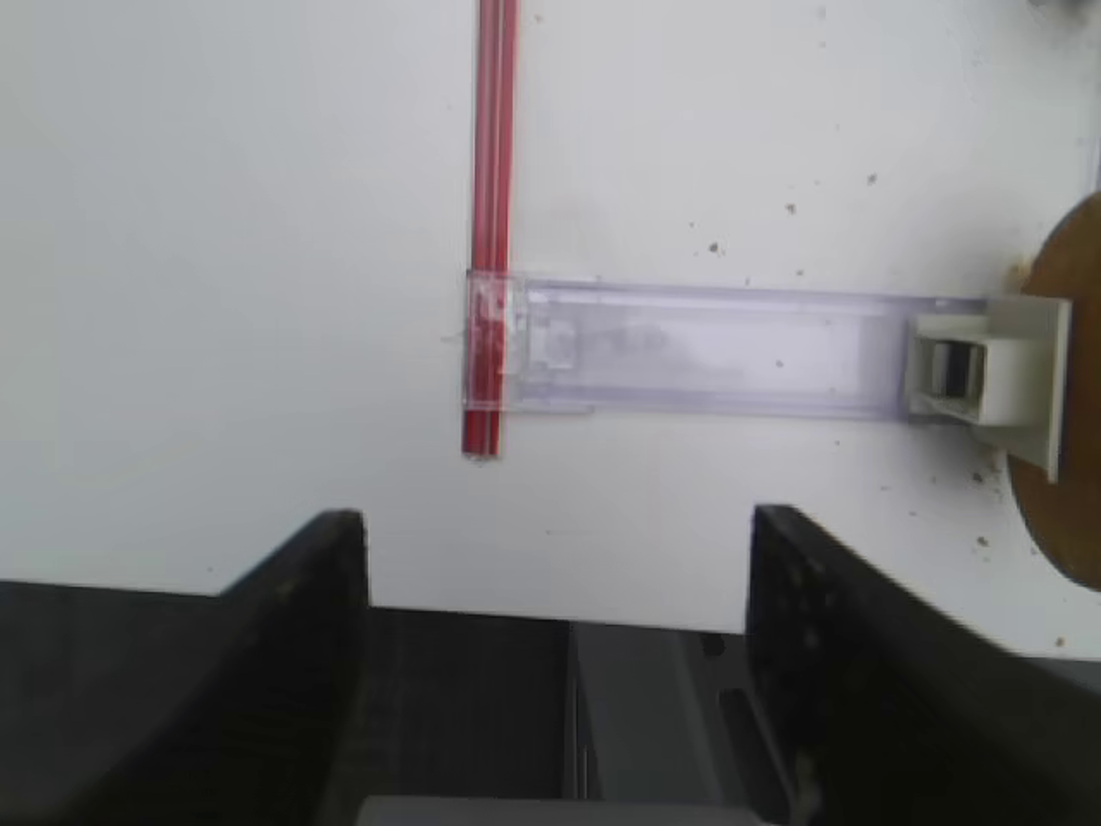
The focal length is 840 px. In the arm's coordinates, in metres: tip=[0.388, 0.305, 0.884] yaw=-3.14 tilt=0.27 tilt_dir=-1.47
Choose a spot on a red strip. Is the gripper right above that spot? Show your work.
Red strip: pixel (479, 425)
Spot straight below the gripper: (562, 425)
Gap right in the image: about -0.024 m
Gap up in the image: about 0.000 m
Image right, in the arm's axes = (cos(yaw), sin(yaw)) = (cos(-3.14), sin(-3.14)) = (-1.000, -0.002)
Image up, in the arm's axes = (-sin(yaw), cos(yaw)) = (0.002, -1.000)
Move = gap right * image right + gap up * image up = -0.024 * (-1.000, -0.002) + 0.000 * (0.002, -1.000) = (0.024, 0.000) m
Goal = tip + move = (0.388, 0.305) + (0.024, 0.000) = (0.412, 0.305) m
Length of the move = sqrt(0.024^2 + 0.000^2) = 0.024 m
Lined up (within 0.02 m)? 0.024 >= 0.02, so no
